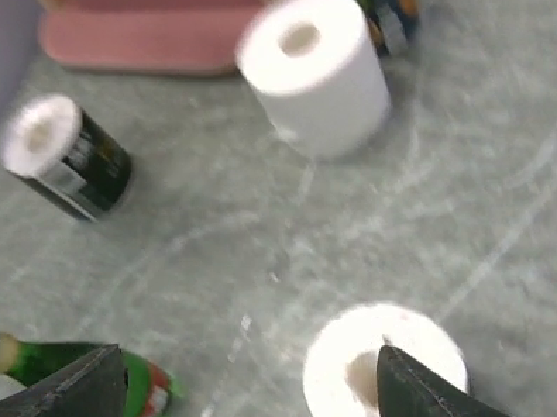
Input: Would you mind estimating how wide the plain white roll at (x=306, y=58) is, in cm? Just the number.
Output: 10.5
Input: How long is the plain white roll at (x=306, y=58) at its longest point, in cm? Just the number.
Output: 14.9
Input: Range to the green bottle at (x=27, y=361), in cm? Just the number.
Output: 39.0
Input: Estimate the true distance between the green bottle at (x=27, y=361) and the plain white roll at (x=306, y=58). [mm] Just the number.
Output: 323
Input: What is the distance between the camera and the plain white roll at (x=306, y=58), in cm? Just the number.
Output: 45.9
